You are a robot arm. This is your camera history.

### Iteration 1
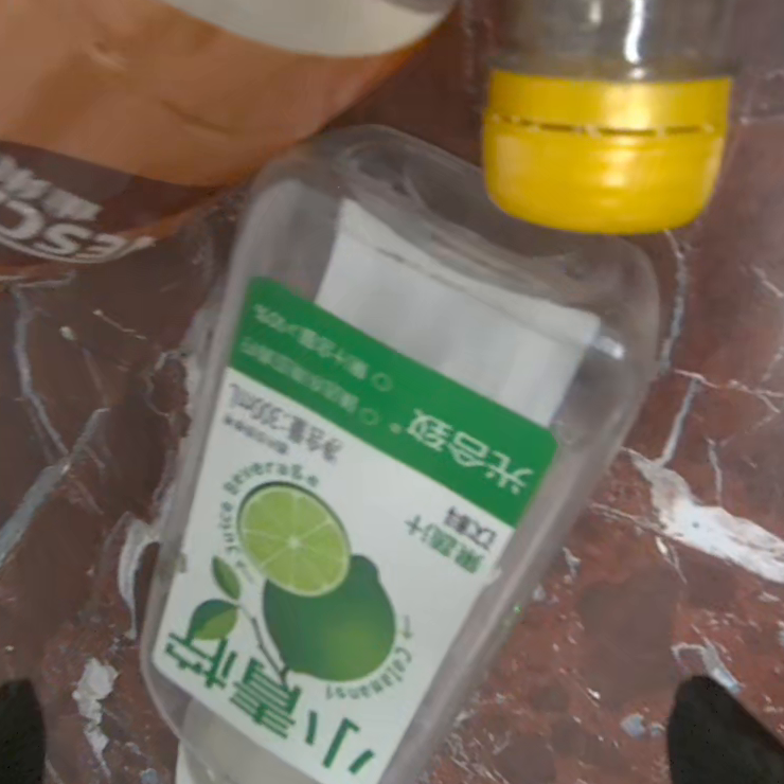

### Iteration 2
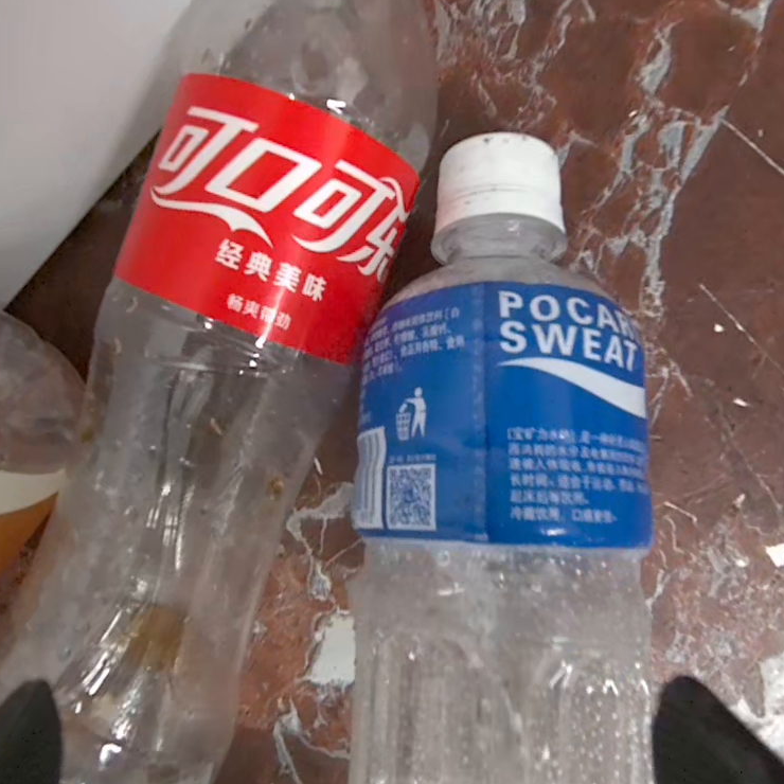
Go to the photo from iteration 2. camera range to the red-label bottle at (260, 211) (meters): 0.146
